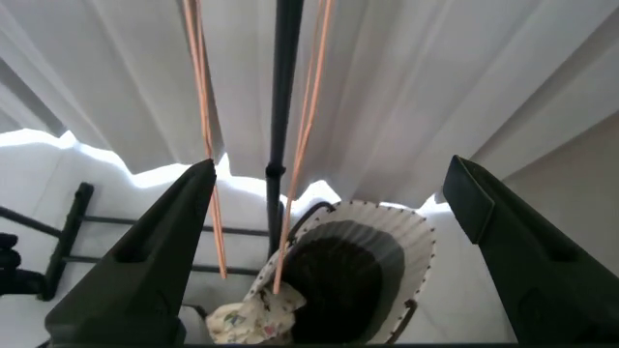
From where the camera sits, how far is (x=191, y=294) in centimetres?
107.9

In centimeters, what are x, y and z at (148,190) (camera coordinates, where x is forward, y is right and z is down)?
(119.6, -61.2, 6.7)

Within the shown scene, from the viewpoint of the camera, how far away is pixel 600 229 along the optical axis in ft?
2.965

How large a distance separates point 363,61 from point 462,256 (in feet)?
3.302

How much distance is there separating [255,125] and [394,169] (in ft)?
1.516

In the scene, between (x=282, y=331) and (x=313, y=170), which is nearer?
(x=282, y=331)

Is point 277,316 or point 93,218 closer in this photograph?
point 277,316

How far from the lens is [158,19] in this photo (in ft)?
2.026

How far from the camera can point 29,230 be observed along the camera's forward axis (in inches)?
42.52

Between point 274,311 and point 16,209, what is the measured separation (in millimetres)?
1049

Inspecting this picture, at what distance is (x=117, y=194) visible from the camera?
46.25 inches

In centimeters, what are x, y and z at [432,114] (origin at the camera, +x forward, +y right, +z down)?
(76.9, 31.1, -14.6)

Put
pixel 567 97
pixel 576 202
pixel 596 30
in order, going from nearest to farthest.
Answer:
pixel 596 30 < pixel 567 97 < pixel 576 202

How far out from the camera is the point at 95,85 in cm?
78.8

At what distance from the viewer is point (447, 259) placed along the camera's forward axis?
126.4cm

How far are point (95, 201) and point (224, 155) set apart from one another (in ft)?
1.675

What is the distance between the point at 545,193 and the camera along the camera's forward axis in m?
1.093

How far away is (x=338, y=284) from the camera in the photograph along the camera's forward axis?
113.9cm

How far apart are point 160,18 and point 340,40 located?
1.188 ft

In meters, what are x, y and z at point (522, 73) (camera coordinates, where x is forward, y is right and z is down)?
(0.650, 0.456, -0.210)

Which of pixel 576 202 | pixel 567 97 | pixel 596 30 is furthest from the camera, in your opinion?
pixel 576 202

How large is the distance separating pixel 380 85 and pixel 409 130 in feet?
0.614
